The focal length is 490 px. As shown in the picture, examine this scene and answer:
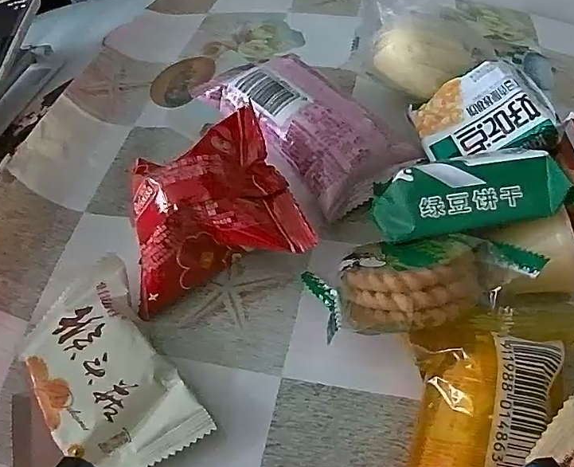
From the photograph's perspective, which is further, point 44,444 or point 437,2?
point 437,2

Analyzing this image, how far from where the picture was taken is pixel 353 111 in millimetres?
224

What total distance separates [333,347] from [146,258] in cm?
8.3

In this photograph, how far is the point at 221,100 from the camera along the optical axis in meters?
0.245

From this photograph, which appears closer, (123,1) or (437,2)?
(437,2)

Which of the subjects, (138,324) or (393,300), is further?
(138,324)

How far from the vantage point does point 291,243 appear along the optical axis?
0.184m

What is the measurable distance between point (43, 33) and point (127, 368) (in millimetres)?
380

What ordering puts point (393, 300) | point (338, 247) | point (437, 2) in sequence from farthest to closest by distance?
point (437, 2)
point (338, 247)
point (393, 300)

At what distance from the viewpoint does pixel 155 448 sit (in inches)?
6.43

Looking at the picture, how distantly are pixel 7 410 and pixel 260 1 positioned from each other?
0.332 meters

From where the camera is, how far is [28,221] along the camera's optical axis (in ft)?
0.757

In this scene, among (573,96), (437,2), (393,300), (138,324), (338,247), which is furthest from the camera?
(437,2)

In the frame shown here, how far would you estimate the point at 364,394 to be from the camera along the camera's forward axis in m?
0.176

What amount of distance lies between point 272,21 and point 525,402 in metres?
0.310

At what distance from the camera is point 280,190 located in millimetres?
193

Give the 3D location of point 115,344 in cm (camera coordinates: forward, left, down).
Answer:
(18.0, 6.8, 4.2)

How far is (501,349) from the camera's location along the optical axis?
134mm

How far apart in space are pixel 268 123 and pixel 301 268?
7.0 centimetres

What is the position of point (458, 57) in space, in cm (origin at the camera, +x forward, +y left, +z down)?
(23.5, -8.8, -9.5)

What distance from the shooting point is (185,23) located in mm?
351

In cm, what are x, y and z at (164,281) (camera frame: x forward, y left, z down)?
(19.4, 5.0, 1.9)

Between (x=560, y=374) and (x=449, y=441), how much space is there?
0.043 m
